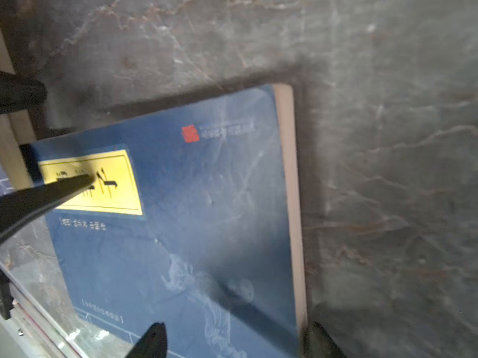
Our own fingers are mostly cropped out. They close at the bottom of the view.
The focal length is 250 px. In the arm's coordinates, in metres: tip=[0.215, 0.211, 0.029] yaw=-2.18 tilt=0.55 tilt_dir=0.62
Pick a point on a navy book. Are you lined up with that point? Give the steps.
Navy book: pixel (177, 243)
Spot straight below the gripper: (247, 312)
Error right in the picture ≈ -0.037 m
Error up in the picture ≈ 0.022 m
Picture right, in the arm's axes = (cos(yaw), sin(yaw)) = (cos(-2.18), sin(-2.18)) = (-0.572, -0.820)
Picture up, in the arm's axes = (-sin(yaw), cos(yaw)) = (0.820, -0.572)
Move = error right * picture right + error up * picture up = -0.037 * (-0.572, -0.820) + 0.022 * (0.820, -0.572) = (0.039, 0.018) m
Target = tip + move = (0.215, 0.211) + (0.039, 0.018) = (0.254, 0.229) m
Distance to move = sqrt(0.039^2 + 0.018^2) = 0.043 m
Lined up (within 0.02 m)? 0.043 >= 0.02, so no
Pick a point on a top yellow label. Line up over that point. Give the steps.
Top yellow label: pixel (112, 195)
Spot straight below the gripper: (247, 312)
Error right in the picture ≈ -0.082 m
Error up in the picture ≈ 0.038 m
Picture right, in the arm's axes = (cos(yaw), sin(yaw)) = (cos(-2.18), sin(-2.18)) = (-0.572, -0.820)
Picture up, in the arm's axes = (-sin(yaw), cos(yaw)) = (0.820, -0.572)
Move = error right * picture right + error up * picture up = -0.082 * (-0.572, -0.820) + 0.038 * (0.820, -0.572) = (0.078, 0.046) m
Target = tip + move = (0.215, 0.211) + (0.078, 0.046) = (0.293, 0.257) m
Distance to move = sqrt(0.078^2 + 0.046^2) = 0.091 m
Already lined up (within 0.02 m)? 0.091 >= 0.02, so no
